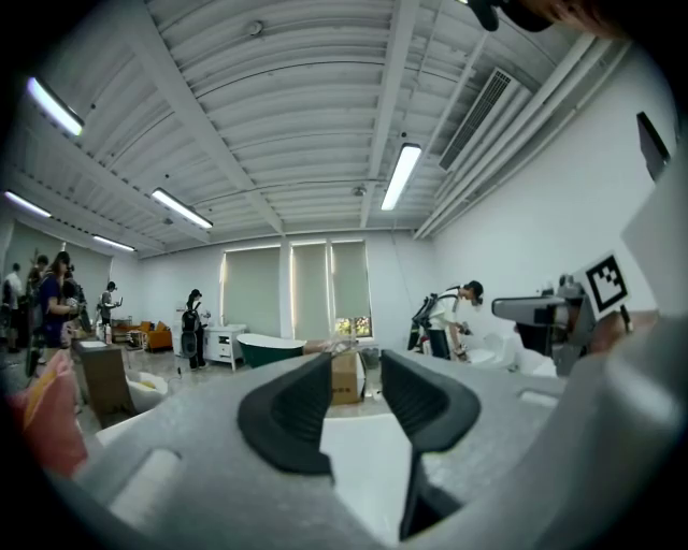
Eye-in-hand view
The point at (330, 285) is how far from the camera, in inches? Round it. Around 132 in.
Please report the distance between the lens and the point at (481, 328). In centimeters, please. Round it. Around 206 cm.
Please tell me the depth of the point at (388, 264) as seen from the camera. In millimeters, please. Around 3439 mm.
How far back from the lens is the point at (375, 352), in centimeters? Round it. Around 269 cm.
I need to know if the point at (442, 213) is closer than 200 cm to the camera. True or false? False.
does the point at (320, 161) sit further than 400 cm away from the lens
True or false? False.
